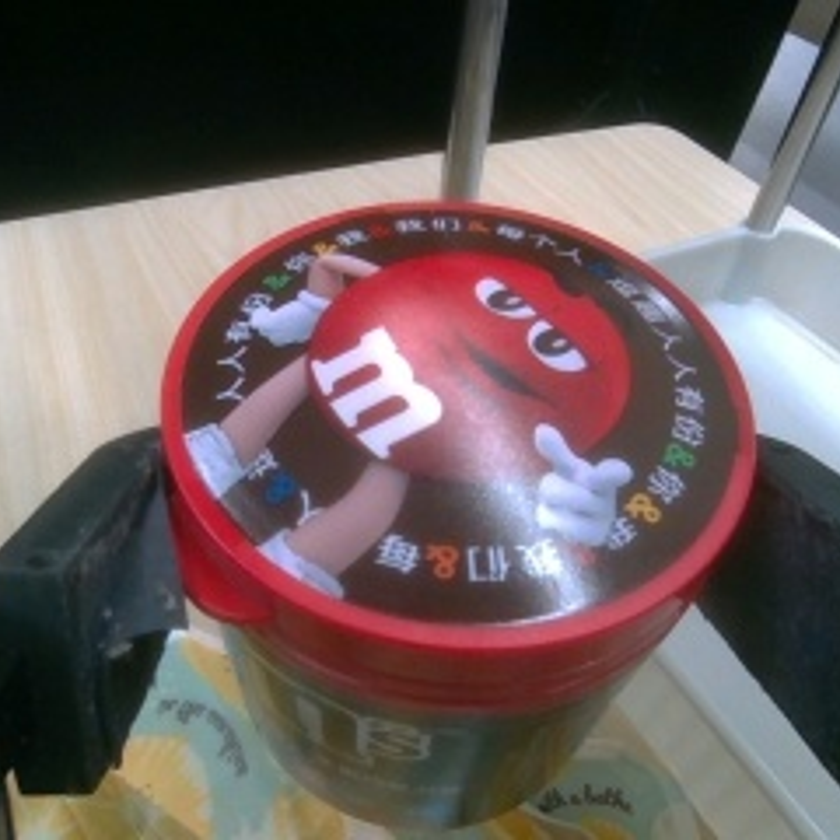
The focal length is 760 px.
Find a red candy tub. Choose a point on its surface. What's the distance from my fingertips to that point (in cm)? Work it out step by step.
Where the fingertips would meet: at (429, 478), depth ≈ 11.2 cm
Red candy tub: at (460, 449), depth ≈ 7.9 cm
Forward = object depth - fingertip depth = 7.9 - 11.2 = -3.3 cm
Right of the fingertips ≈ 0.1 cm
Down from the fingertips ≈ -0.5 cm
Distance = √(forward² + right² + down²) = √((-3.3)² + 0.1² + (-0.5)²) = 3.3 cm
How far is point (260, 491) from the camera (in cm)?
7.7
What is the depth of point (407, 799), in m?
0.095
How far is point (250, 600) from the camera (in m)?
0.075
